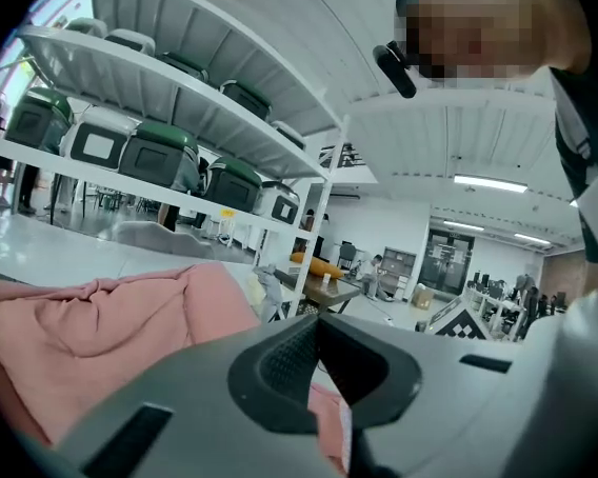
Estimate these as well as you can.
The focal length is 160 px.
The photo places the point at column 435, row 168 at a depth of 221 centimetres.
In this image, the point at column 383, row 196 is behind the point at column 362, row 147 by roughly 181 centimetres.
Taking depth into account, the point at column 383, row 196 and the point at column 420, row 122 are 277 centimetres apart.
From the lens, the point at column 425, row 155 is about 201 centimetres away.
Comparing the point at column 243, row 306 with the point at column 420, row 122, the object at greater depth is the point at column 420, row 122.
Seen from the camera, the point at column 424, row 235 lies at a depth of 336 centimetres.
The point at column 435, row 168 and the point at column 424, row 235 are 182 centimetres apart.
